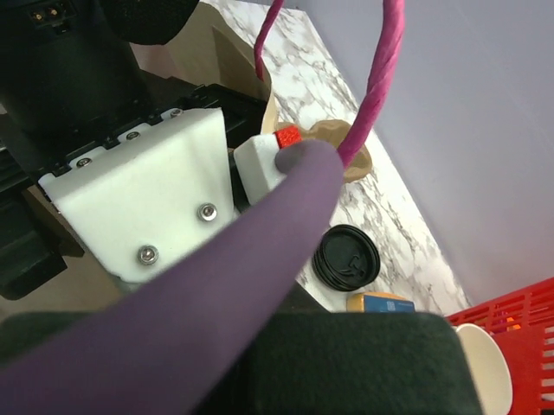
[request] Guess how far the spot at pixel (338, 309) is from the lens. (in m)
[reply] 0.479 m
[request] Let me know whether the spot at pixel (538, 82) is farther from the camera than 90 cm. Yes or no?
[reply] no
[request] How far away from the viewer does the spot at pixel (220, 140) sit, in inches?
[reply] 4.1 in
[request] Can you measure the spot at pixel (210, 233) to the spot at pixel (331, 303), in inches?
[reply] 16.0 in
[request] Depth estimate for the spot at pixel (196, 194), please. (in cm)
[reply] 10.0 cm
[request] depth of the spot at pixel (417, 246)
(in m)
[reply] 0.621 m
